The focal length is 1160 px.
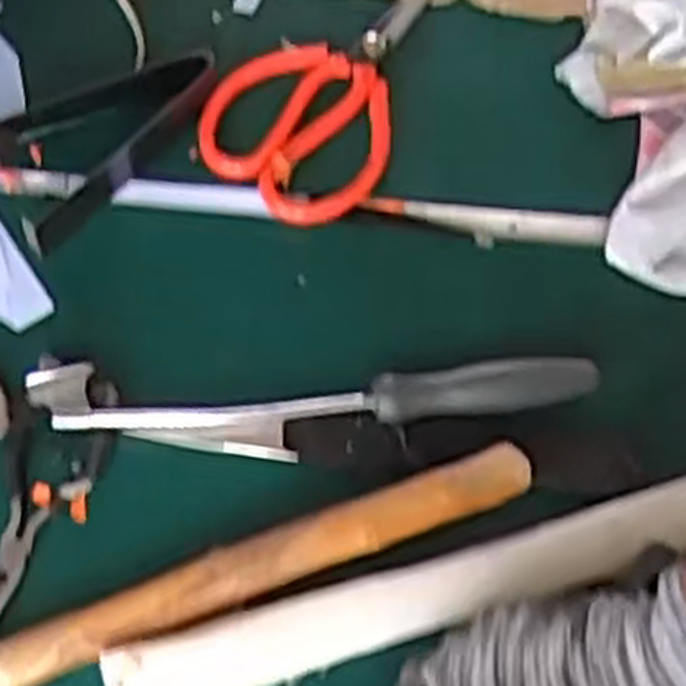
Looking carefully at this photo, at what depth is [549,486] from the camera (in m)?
0.535

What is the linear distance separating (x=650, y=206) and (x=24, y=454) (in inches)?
12.74

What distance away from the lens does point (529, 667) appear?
1.477 ft

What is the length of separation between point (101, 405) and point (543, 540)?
20.8cm

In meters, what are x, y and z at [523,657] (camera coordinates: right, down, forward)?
(0.069, 0.121, 0.452)

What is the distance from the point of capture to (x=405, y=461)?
1.778 ft

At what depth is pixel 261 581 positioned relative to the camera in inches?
19.55

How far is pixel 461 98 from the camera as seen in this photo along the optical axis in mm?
637

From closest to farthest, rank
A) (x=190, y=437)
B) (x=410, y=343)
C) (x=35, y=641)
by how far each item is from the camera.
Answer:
(x=35, y=641) < (x=190, y=437) < (x=410, y=343)

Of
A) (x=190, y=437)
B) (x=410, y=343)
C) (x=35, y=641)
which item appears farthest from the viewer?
(x=410, y=343)

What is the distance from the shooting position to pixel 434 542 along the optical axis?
1.684 feet

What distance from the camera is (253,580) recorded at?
0.495 m

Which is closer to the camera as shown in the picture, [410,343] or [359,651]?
[359,651]

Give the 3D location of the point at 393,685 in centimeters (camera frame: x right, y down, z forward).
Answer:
(2.1, 14.5, 49.1)

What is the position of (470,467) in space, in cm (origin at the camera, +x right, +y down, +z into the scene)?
(5.6, 5.6, 52.4)

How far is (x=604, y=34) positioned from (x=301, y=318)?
221mm

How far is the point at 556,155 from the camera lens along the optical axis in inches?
24.59

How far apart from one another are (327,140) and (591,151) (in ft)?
0.450

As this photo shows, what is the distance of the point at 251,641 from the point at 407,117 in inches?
11.49

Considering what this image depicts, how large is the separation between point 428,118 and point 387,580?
0.834 feet

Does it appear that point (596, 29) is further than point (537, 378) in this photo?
Yes

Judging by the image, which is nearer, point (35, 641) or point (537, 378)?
point (35, 641)

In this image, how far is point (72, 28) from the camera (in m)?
0.628
